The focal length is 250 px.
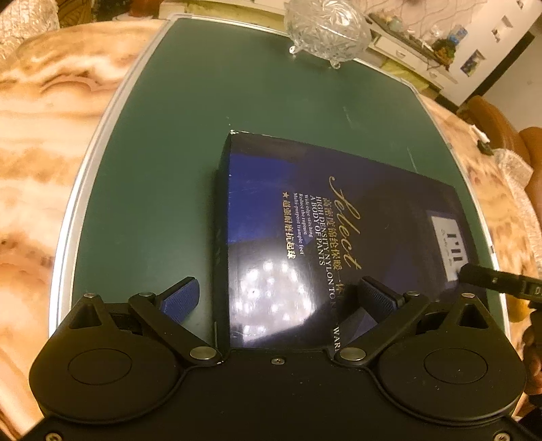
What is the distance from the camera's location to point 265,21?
1278mm

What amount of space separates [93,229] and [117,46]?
31.8 centimetres

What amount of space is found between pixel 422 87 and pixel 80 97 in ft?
7.93

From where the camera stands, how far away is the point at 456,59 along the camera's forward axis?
1.68 m

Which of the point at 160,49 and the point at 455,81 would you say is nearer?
the point at 160,49

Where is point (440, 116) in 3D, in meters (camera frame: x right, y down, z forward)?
(0.446, -0.278, 0.547)

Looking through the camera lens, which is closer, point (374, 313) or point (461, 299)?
point (461, 299)

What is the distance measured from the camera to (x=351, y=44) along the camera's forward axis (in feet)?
1.06

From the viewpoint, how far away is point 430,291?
0.17 metres

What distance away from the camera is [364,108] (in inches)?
13.91

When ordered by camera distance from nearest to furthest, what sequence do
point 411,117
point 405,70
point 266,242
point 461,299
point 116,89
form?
point 461,299, point 266,242, point 116,89, point 411,117, point 405,70

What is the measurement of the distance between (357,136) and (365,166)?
0.404 feet

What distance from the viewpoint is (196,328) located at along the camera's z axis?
0.495ft

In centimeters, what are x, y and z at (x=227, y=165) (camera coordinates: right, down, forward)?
(-3.3, -3.5, 16.2)

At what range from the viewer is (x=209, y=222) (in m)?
0.19

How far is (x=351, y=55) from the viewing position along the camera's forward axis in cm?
35.2

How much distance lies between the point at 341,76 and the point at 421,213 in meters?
0.30

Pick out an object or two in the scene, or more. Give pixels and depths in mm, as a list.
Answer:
- green table (176, 142): 209 mm
- dark blue box (325, 237): 156 mm
